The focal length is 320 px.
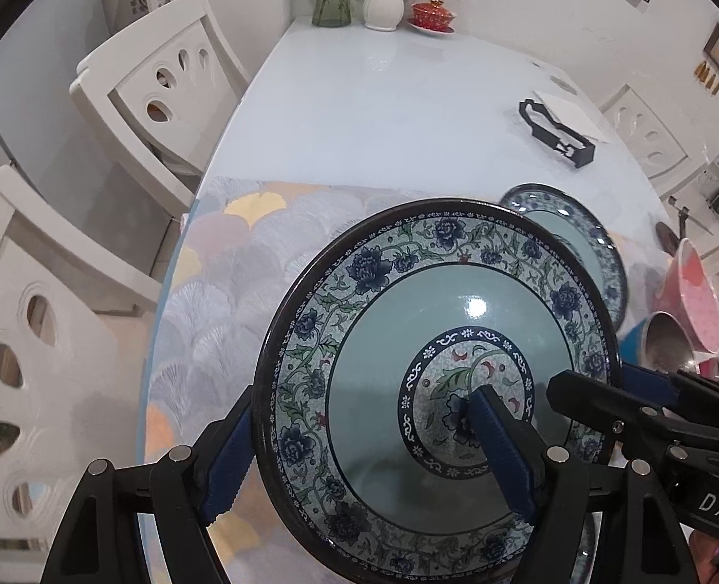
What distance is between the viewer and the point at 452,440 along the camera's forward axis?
0.11 meters

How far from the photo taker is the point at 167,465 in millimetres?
62

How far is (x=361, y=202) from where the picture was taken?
0.868 ft

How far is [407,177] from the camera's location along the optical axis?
287mm

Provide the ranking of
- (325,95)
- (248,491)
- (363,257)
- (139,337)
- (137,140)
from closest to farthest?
(363,257), (248,491), (137,140), (325,95), (139,337)

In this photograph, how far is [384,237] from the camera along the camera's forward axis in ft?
0.37

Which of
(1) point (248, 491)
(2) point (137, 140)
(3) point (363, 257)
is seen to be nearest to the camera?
(3) point (363, 257)

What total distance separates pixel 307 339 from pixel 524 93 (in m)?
0.60

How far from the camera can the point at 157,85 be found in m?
0.30

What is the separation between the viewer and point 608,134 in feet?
1.50

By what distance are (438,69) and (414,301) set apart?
0.50m

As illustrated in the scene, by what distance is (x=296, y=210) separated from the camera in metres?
0.26

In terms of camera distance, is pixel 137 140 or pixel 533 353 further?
pixel 137 140

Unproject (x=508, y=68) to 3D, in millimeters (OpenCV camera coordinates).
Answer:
(303, -473, 488)

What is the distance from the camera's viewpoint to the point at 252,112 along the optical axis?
0.32 metres

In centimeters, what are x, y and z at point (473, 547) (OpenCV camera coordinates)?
(4.4, 10.0, 8.8)

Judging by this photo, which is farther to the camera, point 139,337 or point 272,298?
point 139,337

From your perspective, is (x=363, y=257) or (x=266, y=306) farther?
(x=266, y=306)

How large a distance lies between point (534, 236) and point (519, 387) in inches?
2.55

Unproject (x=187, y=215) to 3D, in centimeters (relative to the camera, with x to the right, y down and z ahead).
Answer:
(-15.4, -6.9, 24.8)

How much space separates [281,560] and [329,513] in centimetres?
11.1

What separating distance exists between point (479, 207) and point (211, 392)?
186 mm
